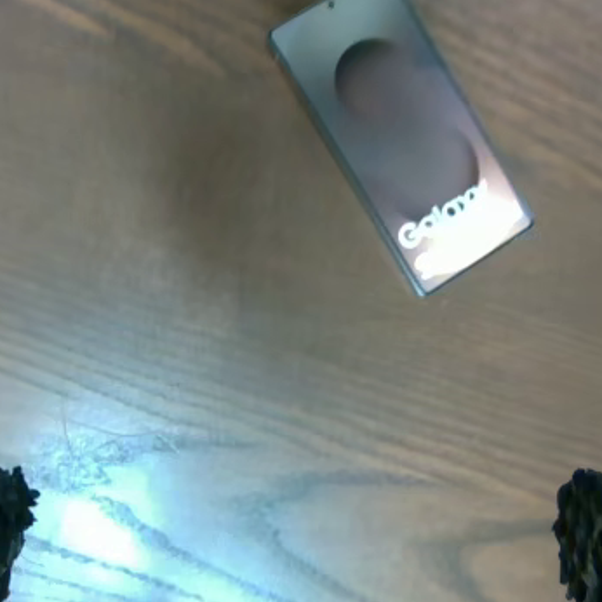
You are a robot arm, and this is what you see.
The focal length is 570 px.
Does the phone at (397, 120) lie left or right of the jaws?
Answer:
right
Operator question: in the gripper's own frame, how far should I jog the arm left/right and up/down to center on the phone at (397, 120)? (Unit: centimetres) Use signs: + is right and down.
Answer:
5.4, -2.7
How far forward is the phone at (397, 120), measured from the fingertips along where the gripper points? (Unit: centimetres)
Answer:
24.1
